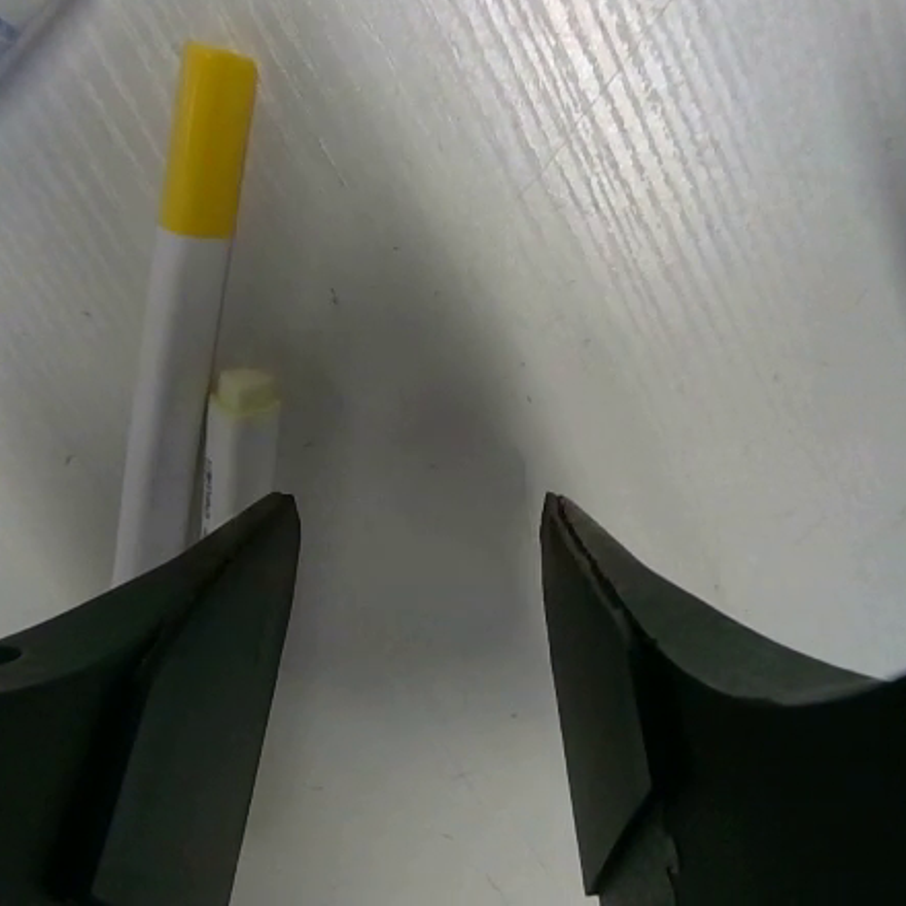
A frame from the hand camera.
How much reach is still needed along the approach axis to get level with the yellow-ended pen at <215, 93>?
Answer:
Roughly 4.4cm
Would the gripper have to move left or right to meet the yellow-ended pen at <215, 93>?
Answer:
Left
